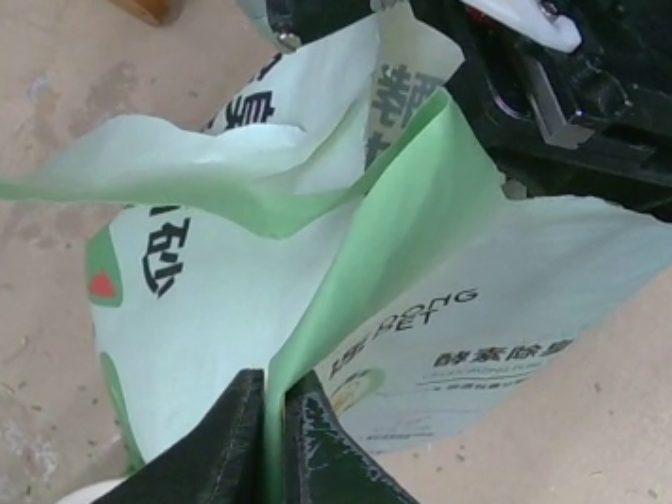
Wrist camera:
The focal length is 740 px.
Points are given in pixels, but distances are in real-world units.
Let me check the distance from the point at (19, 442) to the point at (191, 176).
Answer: The distance from the point at (19, 442) to the point at (191, 176) is 28.4 centimeters.
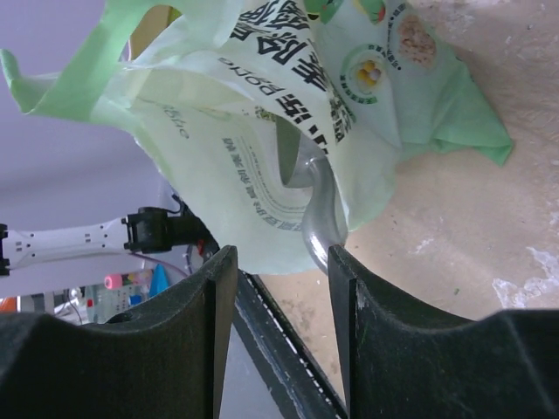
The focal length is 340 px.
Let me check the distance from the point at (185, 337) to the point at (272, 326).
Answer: The distance from the point at (185, 337) to the point at (272, 326) is 48.8 centimeters.
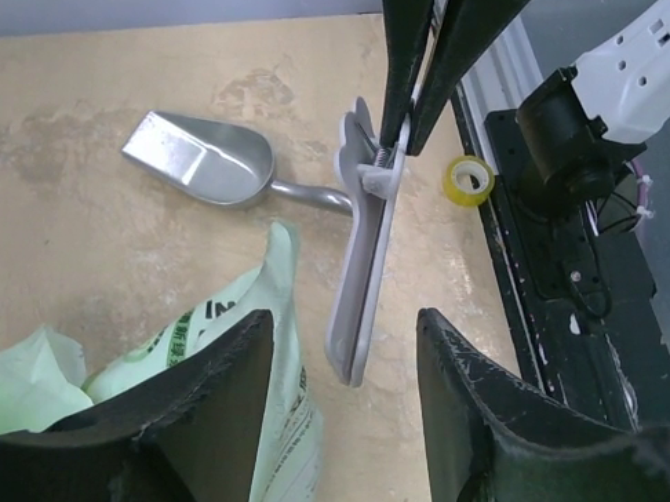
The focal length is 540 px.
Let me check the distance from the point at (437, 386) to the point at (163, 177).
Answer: The distance from the point at (437, 386) to the point at (163, 177) is 43.2 centimeters.
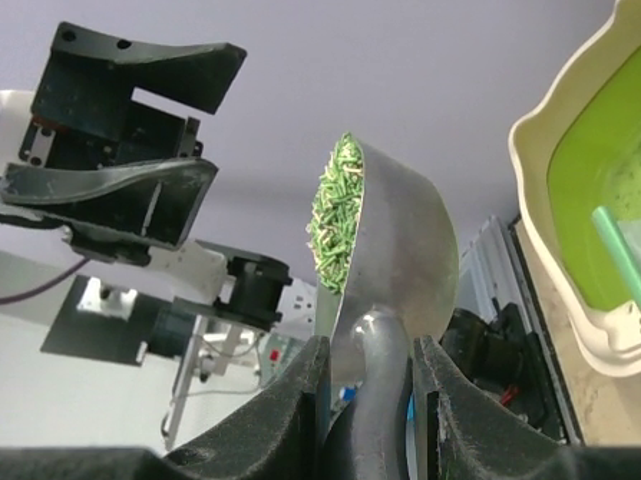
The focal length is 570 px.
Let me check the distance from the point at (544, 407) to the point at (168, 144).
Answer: The distance from the point at (544, 407) to the point at (168, 144) is 53.6 centimeters.
